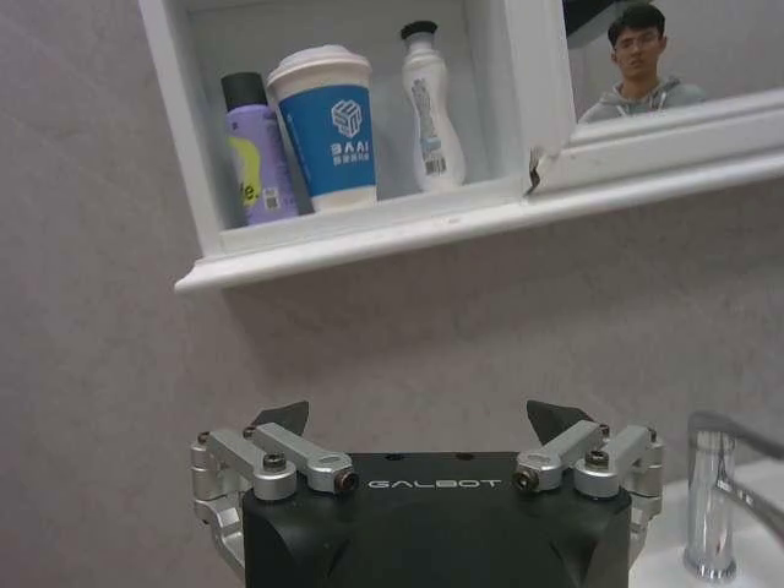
the purple bottle at pixel (251, 165) major axis length: 119mm
the purple bottle at pixel (251, 165) distance from viewpoint: 395mm
camera depth of the white bottle at pixel (429, 109): 429mm
